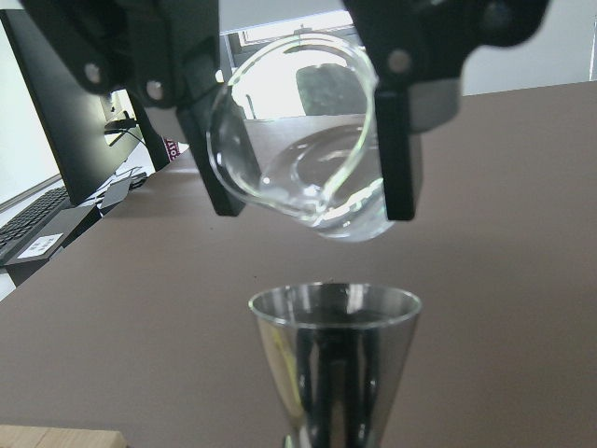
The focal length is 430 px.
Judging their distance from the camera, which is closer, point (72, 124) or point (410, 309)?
point (410, 309)

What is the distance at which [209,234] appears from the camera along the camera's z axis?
0.643m

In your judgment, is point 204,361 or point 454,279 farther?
point 454,279

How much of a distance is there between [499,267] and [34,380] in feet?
1.585

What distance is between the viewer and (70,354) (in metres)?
0.448

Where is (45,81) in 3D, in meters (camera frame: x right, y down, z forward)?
(-0.411, -0.235, 0.701)

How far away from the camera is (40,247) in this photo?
79.2 centimetres

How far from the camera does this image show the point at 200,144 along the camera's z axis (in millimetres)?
136

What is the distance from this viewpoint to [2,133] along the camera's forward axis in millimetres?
2039

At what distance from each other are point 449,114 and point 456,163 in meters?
0.663

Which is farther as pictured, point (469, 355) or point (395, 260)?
point (395, 260)

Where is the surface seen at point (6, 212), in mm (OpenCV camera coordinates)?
(-817, -40, 1206)

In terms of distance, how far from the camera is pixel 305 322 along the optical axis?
5.31 inches

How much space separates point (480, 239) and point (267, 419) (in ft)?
1.064

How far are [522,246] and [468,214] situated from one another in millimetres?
98

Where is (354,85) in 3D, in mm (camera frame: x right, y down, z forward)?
(16, -41, 127)

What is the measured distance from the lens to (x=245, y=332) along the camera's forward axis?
0.432 metres

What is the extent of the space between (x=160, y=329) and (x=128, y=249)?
0.226 meters

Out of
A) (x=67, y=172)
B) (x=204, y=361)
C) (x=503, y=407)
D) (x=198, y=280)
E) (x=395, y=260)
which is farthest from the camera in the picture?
(x=67, y=172)

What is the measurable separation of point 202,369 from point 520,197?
463mm

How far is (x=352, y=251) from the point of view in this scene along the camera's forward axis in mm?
535

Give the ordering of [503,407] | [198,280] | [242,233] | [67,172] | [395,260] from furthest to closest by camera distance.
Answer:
[67,172], [242,233], [198,280], [395,260], [503,407]

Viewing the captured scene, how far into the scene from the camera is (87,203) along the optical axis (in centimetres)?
100.3
